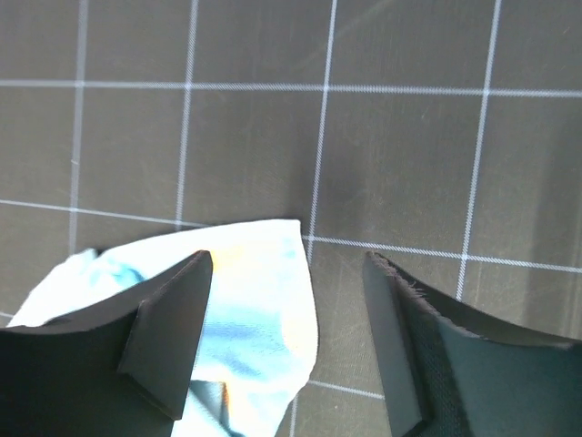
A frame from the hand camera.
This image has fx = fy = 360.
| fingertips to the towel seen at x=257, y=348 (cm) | 14 |
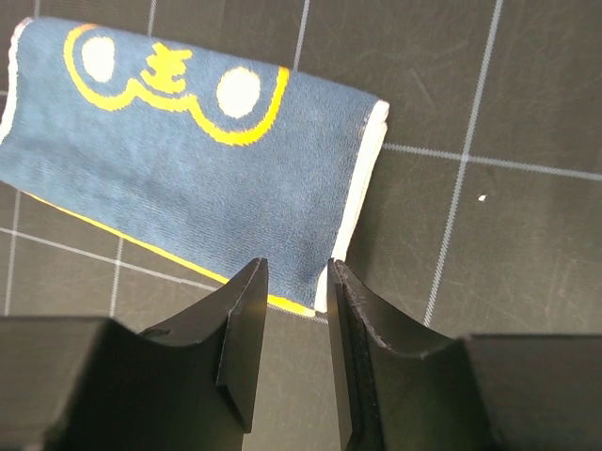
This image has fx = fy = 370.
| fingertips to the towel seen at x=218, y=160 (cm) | 10 |
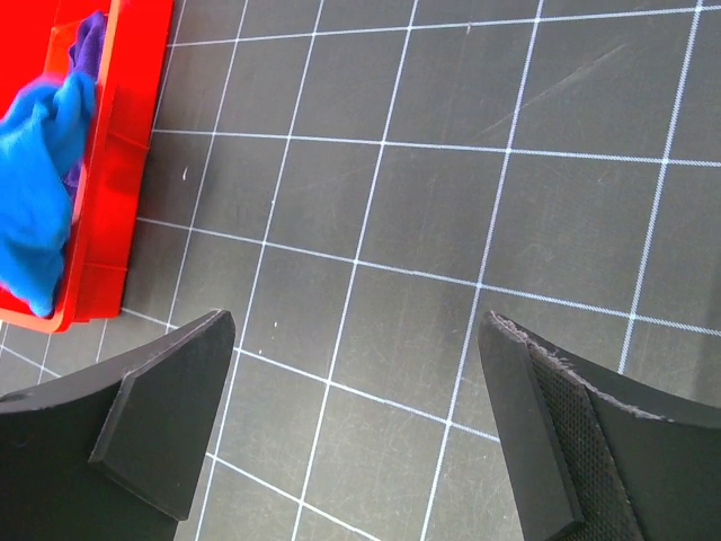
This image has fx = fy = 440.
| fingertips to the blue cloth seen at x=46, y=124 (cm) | 44 |
